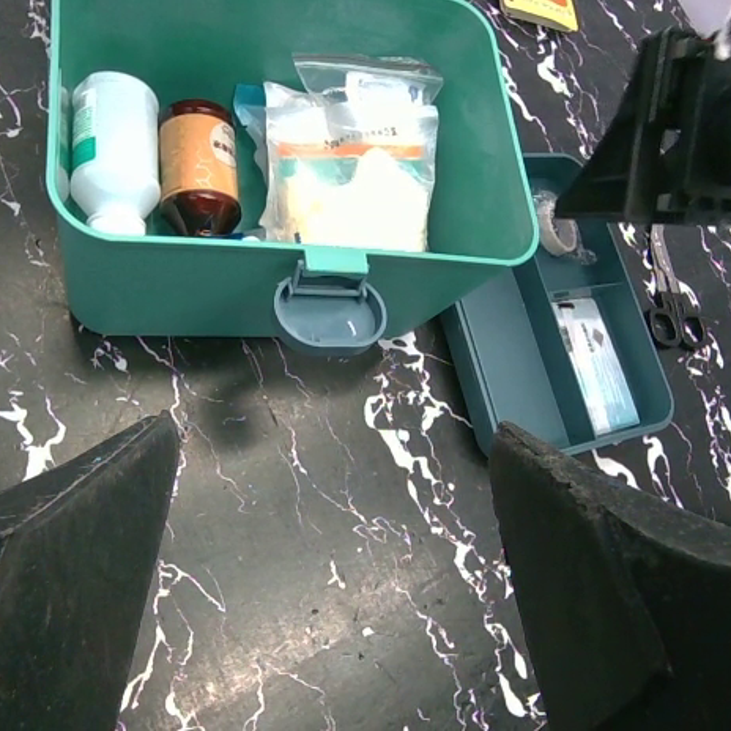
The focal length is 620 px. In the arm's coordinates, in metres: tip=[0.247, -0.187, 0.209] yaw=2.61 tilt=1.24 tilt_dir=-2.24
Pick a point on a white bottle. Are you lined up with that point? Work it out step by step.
White bottle: at (115, 128)
Where the gripper would land if it went straight down: (192, 511)
Error right in the picture ≈ -0.063 m
Error up in the picture ≈ 0.184 m
Picture right, in the arm's axes = (cos(yaw), sin(yaw)) = (cos(2.61), sin(2.61)) = (-0.862, 0.507)
Picture up, in the arm's axes = (-sin(yaw), cos(yaw)) = (-0.507, -0.862)
Move = error right × picture right + error up × picture up = -0.063 × (-0.862, 0.507) + 0.184 × (-0.507, -0.862) = (-0.039, -0.191) m
Goal = tip + move = (0.247, -0.187) + (-0.039, -0.191) = (0.208, -0.378) m
Length of the move = √((-0.039)² + (-0.191)²) = 0.195 m
Lined up (within 0.02 m)? 0.195 ≥ 0.02, so no
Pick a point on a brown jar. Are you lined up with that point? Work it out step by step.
Brown jar: at (199, 204)
Where the gripper would land if it went straight down: (192, 511)
Error right in the picture ≈ -0.016 m
Error up in the picture ≈ 0.154 m
Picture right, in the arm's axes = (cos(yaw), sin(yaw)) = (cos(2.61), sin(2.61)) = (-0.862, 0.507)
Picture up, in the arm's axes = (-sin(yaw), cos(yaw)) = (-0.507, -0.862)
Move = error right × picture right + error up × picture up = -0.016 × (-0.862, 0.507) + 0.154 × (-0.507, -0.862) = (-0.064, -0.141) m
Goal = tip + move = (0.247, -0.187) + (-0.064, -0.141) = (0.183, -0.328) m
Length of the move = √((-0.064)² + (-0.141)²) = 0.155 m
Lined up (within 0.02 m)? 0.155 ≥ 0.02, so no
